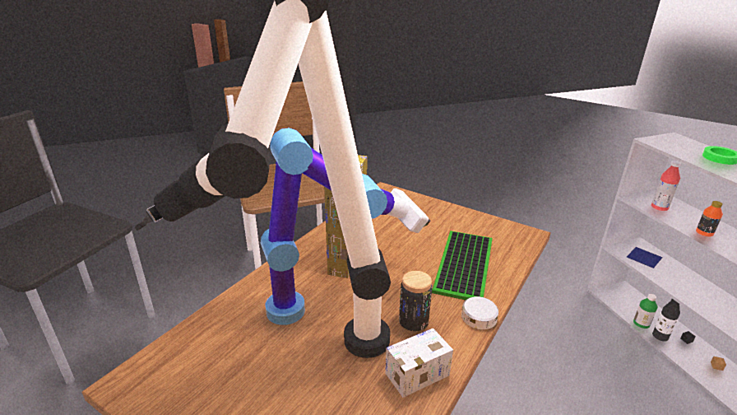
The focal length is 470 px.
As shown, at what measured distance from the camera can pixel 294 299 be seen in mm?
1119

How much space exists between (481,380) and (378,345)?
902 millimetres

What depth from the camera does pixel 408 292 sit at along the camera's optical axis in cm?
104.6

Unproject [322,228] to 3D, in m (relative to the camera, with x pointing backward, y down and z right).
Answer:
(-1.486, 0.067, -0.148)

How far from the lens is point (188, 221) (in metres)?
2.694

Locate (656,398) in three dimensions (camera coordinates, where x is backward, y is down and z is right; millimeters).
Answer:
(-1683, 688, 1037)

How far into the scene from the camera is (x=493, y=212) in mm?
2830

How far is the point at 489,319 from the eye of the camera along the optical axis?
109.0cm

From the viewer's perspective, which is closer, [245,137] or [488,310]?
[245,137]

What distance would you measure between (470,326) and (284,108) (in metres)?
1.437

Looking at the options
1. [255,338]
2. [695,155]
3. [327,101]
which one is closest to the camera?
[327,101]

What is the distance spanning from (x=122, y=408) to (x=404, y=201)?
71.3cm

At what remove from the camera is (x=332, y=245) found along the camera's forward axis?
122.7 centimetres

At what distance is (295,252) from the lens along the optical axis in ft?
3.376

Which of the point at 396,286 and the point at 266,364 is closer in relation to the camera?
the point at 266,364

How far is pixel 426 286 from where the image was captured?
1.038 m

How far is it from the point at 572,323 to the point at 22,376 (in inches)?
85.73
